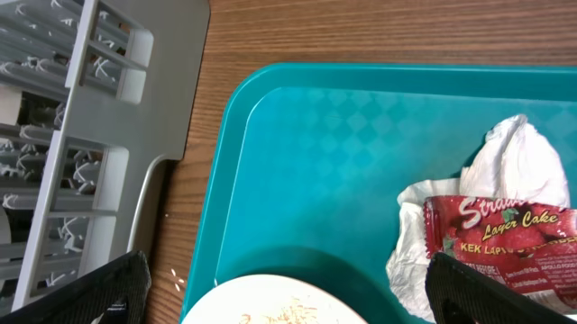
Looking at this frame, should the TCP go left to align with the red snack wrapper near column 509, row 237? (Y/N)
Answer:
N
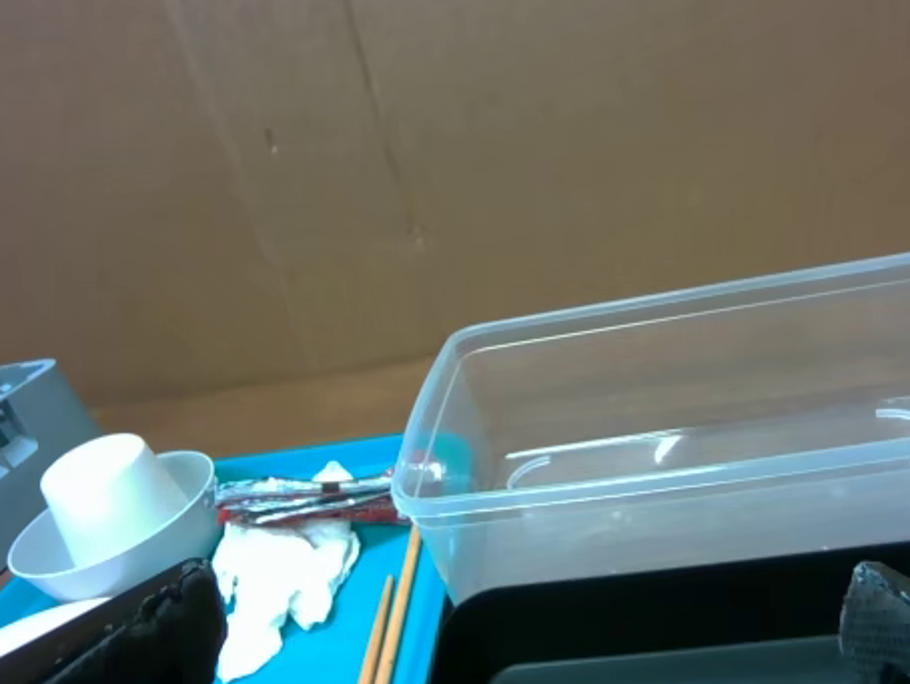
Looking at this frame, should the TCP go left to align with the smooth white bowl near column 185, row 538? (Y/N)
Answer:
Y
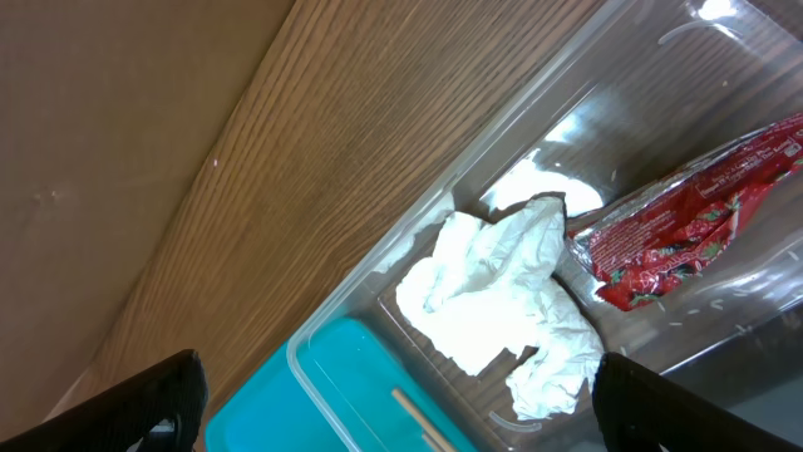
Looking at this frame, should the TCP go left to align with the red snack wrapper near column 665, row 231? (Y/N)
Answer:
N
